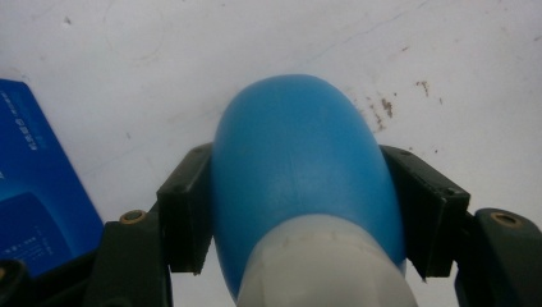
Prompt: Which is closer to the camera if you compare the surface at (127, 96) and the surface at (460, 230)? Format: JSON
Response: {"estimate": "surface at (460, 230)"}

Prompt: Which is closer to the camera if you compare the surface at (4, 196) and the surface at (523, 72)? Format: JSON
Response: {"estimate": "surface at (4, 196)"}

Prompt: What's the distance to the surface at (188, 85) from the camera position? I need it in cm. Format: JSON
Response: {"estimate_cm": 22.7}

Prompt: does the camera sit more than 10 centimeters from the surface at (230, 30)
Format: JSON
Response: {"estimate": true}

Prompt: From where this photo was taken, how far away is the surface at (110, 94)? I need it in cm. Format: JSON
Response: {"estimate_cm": 22.9}

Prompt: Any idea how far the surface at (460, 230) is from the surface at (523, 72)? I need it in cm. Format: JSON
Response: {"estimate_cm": 22.8}

